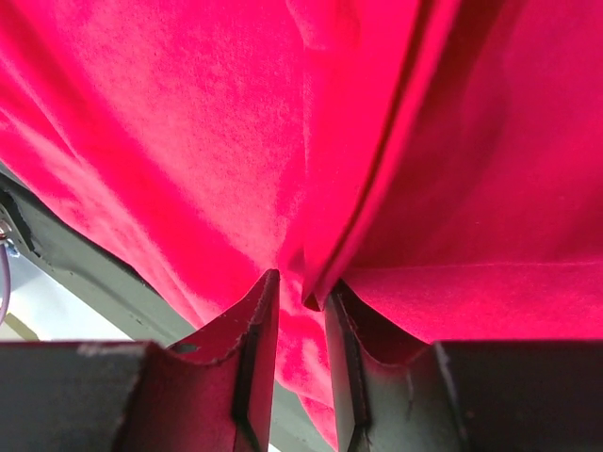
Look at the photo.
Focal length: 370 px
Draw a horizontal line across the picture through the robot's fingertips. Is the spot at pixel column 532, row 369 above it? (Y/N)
N

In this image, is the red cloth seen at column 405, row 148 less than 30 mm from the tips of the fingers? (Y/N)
N

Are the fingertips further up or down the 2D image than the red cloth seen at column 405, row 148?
down

